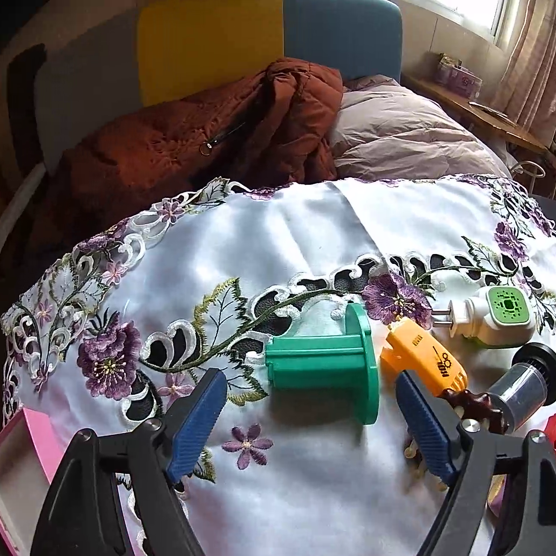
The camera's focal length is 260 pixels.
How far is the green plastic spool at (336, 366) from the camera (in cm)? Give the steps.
True size ≈ 5.8 cm
Opposite edges: (269, 379), (375, 360)
Size in the image = sqrt((375 - 269)^2 + (379 - 360)^2) = 108 px
Distance = focal length * true size / size in the image = 260 * 5.8 / 108 = 14.0 cm
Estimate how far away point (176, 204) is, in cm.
23.2
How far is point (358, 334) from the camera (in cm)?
14.7
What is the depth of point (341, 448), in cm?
14.0
